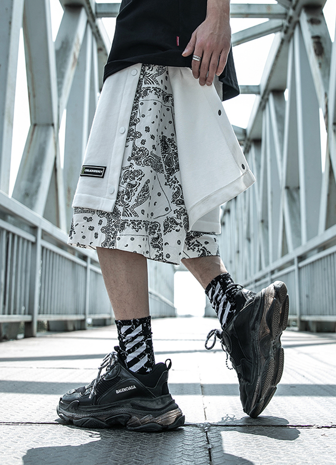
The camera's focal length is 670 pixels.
**Question:** is the ankle sock at <136, 344> closer than 2 feet to the camera
Answer in JSON.
**Answer:** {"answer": false}

**Question:** Report the depth value at the black chunky sneaker at <257, 345>. (Unit: feet) Answer in JSON.
**Answer:** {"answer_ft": 5}

**Question:** the depth at the worn sneaker sole at <268, 344> in feet? Answer in JSON.
**Answer:** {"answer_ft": 5}

